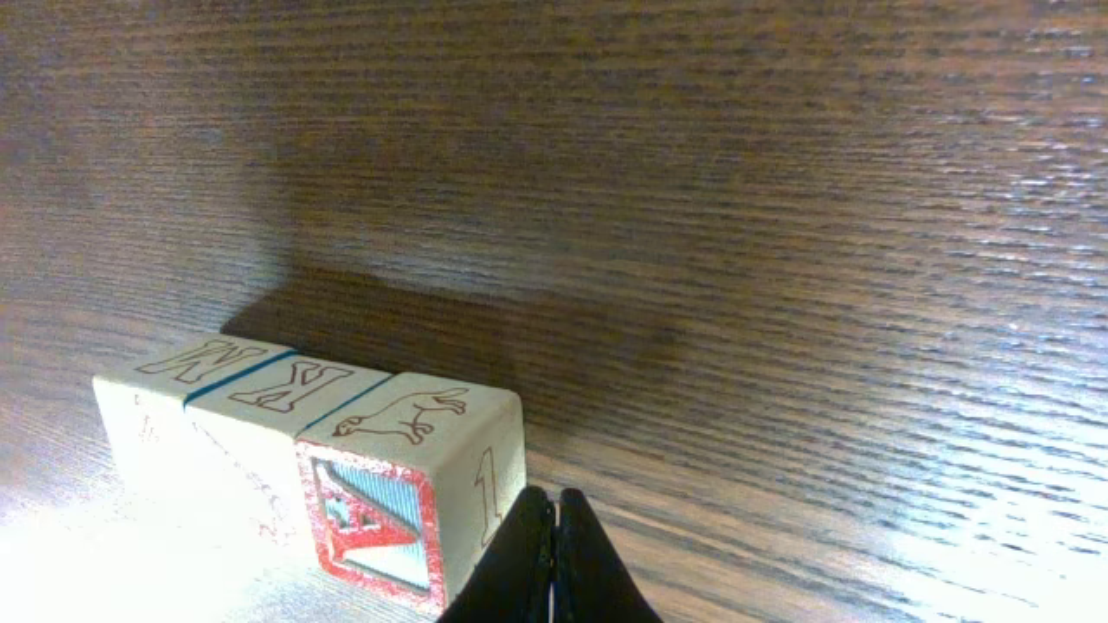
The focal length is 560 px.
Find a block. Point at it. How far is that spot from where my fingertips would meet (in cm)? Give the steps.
Where the fingertips would meet: pixel (547, 515), depth: about 9.5 cm
Block: pixel (412, 469), depth: about 8.7 cm
Forward = object depth - fingertip depth = 8.7 - 9.5 = -0.8 cm
Right of the fingertips: about -2.1 cm
Down from the fingertips: about -1.0 cm
Straight-line distance = sqrt(forward^2 + right^2 + down^2) = sqrt((-0.8)^2 + (-2.1)^2 + (-1.0)^2) = 2.5 cm
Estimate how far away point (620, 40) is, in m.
0.09
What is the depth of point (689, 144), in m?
0.09
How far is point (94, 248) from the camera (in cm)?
16.0
